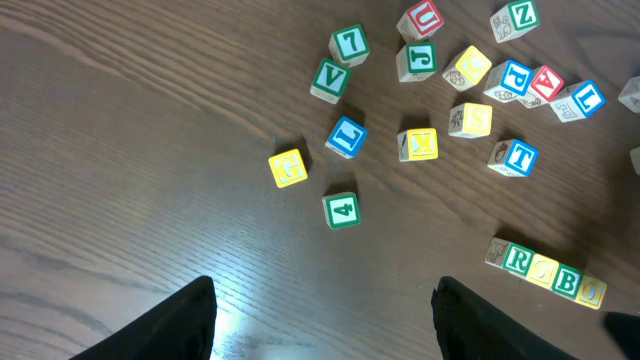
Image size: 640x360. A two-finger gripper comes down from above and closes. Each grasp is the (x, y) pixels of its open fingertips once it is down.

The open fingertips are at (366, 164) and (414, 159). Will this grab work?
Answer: No

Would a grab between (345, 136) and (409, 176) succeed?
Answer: No

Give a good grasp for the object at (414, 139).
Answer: [[381, 125], [443, 165]]

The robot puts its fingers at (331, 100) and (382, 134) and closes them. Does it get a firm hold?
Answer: No

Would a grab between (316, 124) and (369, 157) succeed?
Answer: Yes

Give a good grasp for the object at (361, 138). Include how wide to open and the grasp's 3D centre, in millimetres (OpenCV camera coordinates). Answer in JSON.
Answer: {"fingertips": [[322, 126], [365, 152]], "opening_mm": 52, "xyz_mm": [22, -42, 337]}

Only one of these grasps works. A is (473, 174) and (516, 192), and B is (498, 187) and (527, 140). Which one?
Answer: B

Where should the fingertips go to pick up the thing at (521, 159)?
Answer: [[496, 184], [520, 137]]

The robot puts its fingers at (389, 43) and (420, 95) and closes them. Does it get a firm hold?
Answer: Yes

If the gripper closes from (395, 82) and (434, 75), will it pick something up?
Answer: Yes

